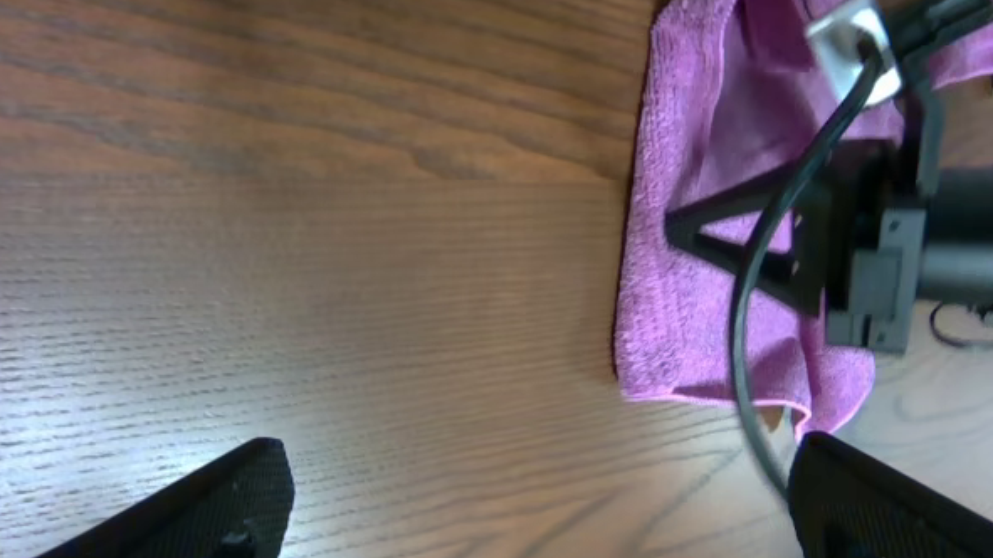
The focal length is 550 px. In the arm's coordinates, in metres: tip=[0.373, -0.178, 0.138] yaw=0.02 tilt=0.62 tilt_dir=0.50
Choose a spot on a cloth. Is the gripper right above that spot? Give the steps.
Cloth: pixel (740, 101)
Going straight down, the gripper lands at: (332, 292)
Offset right in the picture ≈ 0.228 m
Offset up in the picture ≈ 0.087 m
Picture right, in the arm's axes = (cos(yaw), sin(yaw)) = (cos(0.02), sin(0.02)) = (1.000, 0.020)
Picture up, in the arm's axes = (-sin(yaw), cos(yaw)) = (-0.020, 1.000)
Move = offset right × picture right + offset up × picture up = 0.228 × (1.000, 0.020) + 0.087 × (-0.020, 1.000) = (0.226, 0.092) m
New position = tip + move = (0.373, -0.178) + (0.226, 0.092) = (0.599, -0.086) m
Length of the move = √(0.226² + 0.092²) = 0.244 m
Lined up (within 0.02 m)? 0.244 ≥ 0.02, so no
